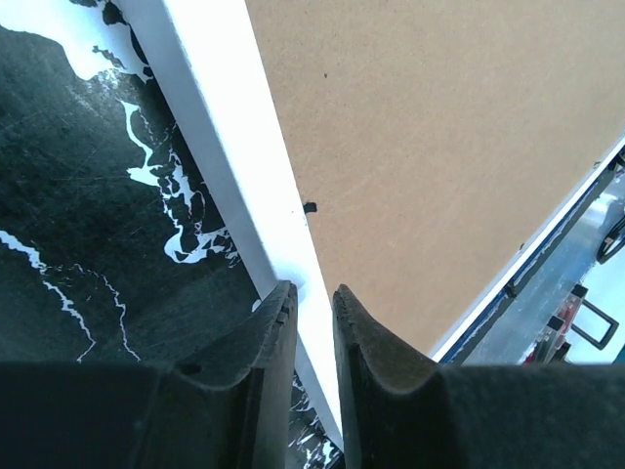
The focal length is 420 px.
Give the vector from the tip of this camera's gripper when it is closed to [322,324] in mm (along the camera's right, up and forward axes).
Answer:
(4, -19, 28)

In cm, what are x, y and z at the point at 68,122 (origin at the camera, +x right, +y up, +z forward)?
(-5.9, 2.7, 10.3)

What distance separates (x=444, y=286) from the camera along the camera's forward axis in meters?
0.272

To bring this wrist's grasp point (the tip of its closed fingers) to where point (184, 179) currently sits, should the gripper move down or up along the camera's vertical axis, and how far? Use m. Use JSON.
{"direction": "up", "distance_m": 0.036}

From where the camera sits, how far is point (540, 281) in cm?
61.0

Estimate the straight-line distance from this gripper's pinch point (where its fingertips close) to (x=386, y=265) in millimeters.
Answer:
66

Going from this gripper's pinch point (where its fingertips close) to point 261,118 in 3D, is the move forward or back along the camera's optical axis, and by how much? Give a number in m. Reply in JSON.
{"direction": "back", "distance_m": 0.038}

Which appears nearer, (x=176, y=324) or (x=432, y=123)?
(x=176, y=324)

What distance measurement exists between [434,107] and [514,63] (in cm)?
6.4

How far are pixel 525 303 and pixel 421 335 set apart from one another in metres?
0.411

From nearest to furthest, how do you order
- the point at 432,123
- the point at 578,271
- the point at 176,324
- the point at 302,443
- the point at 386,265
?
the point at 176,324 → the point at 432,123 → the point at 386,265 → the point at 302,443 → the point at 578,271

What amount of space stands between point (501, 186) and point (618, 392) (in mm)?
252

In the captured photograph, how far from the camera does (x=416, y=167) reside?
0.603 ft

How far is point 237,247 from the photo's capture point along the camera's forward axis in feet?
0.497

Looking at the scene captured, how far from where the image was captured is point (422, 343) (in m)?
0.291

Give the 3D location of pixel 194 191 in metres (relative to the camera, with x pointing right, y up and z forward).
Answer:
(-0.038, 0.014, 0.137)

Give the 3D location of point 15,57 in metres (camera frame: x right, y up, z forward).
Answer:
(-0.063, 0.038, 0.090)

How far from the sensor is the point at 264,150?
117mm

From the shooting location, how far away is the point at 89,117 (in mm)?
105

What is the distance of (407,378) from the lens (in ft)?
0.225

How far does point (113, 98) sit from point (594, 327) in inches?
102.05

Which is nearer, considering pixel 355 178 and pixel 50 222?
pixel 50 222

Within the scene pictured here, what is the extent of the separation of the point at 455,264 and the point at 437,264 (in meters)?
0.027

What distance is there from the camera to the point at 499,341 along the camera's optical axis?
1.981 ft

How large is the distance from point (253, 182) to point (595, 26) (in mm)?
258

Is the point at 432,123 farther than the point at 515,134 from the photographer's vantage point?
No

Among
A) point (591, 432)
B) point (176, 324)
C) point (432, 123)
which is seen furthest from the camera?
point (432, 123)
